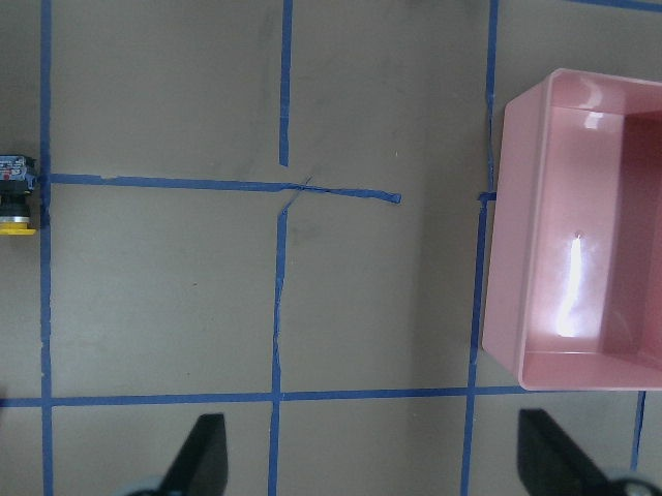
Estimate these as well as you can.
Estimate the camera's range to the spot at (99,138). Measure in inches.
~20 in
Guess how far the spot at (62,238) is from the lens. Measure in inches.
~20 in
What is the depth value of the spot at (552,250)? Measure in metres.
~0.58 m
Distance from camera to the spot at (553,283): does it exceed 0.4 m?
yes
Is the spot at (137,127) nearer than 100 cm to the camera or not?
yes
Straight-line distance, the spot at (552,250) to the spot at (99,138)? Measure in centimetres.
~53 cm
